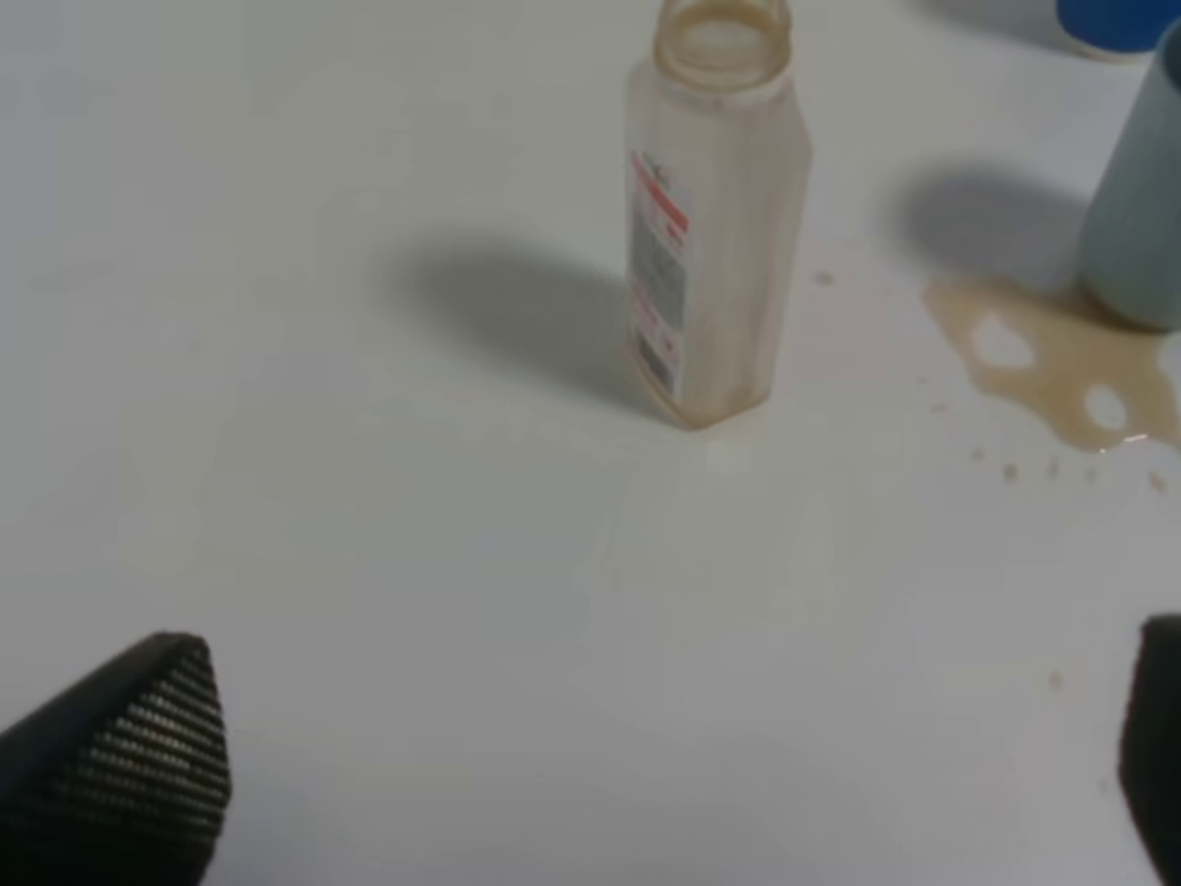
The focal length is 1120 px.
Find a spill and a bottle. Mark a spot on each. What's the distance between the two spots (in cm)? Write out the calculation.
Spill: at (1060, 362), depth ≈ 40.4 cm
Bottle: at (715, 205), depth ≈ 30.9 cm
Offset across the image ≈ 13.9 cm
Depth offset = 40.4 - 30.9 = 9.5 cm
Distance = √(offset across the image² + depth offset²) = √(13.9² + 9.5²) = 16.8 cm
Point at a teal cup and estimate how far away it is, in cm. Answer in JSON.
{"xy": [1137, 205], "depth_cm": 38.1}
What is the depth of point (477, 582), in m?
0.352
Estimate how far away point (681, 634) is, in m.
0.340
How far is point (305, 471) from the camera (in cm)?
38.1
